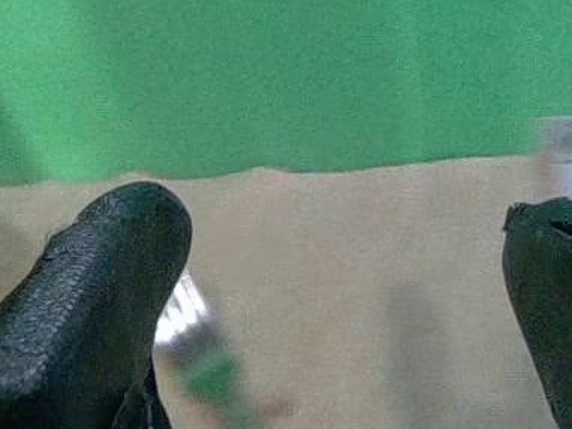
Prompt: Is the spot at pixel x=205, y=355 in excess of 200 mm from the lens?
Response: yep

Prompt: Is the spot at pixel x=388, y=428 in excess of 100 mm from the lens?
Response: yep

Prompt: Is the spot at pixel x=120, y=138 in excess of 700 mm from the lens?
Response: nope

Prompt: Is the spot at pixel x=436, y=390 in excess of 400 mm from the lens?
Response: nope

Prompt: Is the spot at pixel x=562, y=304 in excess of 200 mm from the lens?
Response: nope

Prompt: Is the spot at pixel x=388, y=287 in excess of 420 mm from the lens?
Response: nope

